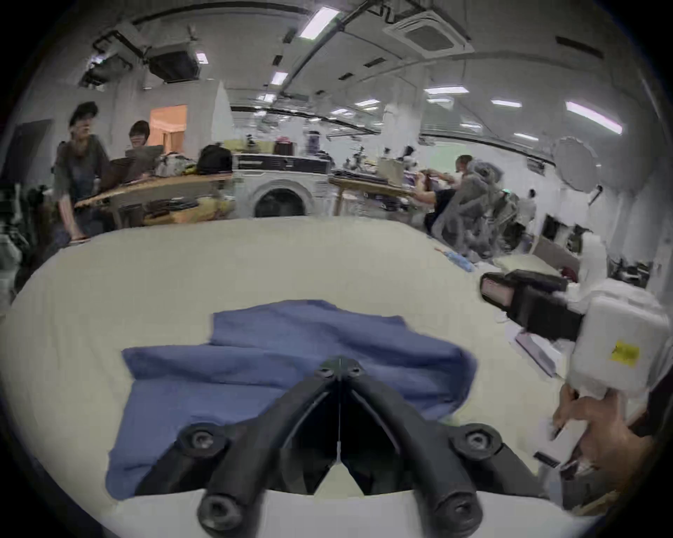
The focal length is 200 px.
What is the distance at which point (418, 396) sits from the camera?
0.200 meters

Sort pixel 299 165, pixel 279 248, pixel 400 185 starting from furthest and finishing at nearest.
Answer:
pixel 400 185
pixel 299 165
pixel 279 248

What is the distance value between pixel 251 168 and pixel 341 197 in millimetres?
652

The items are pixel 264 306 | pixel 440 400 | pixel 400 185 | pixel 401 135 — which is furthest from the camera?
pixel 401 135

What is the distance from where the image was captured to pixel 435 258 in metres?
0.754

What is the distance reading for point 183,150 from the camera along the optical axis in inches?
143.56

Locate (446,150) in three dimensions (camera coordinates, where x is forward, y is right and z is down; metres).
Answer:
(3.993, 2.770, -3.034)

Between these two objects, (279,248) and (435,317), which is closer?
(435,317)

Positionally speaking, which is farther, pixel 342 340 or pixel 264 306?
pixel 264 306

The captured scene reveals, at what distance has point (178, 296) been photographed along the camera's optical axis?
13.00 inches

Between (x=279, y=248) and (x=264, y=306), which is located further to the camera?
(x=279, y=248)

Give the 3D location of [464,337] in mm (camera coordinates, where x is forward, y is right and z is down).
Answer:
(367, 282, 151)

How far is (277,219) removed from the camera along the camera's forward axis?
0.872m

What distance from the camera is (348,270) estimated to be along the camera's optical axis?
21.40 inches

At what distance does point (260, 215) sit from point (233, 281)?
87.0 cm

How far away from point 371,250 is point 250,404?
604 millimetres

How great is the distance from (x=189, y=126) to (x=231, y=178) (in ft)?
17.482

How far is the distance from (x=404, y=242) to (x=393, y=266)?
11.14 inches

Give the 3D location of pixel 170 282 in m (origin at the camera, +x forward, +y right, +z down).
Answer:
(0.360, -0.389, 0.030)

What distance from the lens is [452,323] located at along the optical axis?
0.406m

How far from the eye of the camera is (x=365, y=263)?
0.601 meters

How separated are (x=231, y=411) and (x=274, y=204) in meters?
1.189

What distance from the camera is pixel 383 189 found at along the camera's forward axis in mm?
1401
